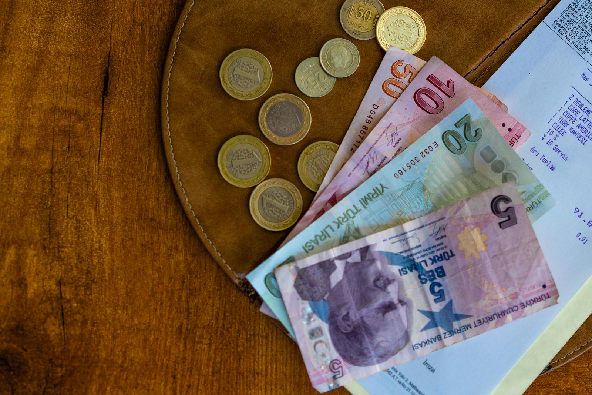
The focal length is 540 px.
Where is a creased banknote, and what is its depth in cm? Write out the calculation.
Position in the image: (413, 191)
Edges: (247, 276), (507, 144)
Size in the image = √((507 - 247)² + (276 - 144)²) = 292 px
Real size ≈ 14.5 cm
Distance = focal length · real size / size in the image = 540 · 14.5 / 292 = 26.8 cm
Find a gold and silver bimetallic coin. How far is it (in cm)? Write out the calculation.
Position in the image: (275, 204)
Edges: (251, 212), (301, 196)
Size in the image = √((301 - 251)² + (212 - 196)²) = 52 px
Real size ≈ 2.6 cm
Distance = focal length · real size / size in the image = 540 · 2.6 / 52 = 27.0 cm
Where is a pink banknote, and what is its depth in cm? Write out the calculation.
Position in the image: (411, 127)
Edges: (283, 243), (477, 88)
Size in the image = √((477 - 283)² + (243 - 88)²) = 248 px
Real size ≈ 12.5 cm
Distance = focal length · real size / size in the image = 540 · 12.5 / 248 = 27.2 cm
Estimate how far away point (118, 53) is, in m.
0.272
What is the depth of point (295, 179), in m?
0.268
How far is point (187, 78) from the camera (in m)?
0.267
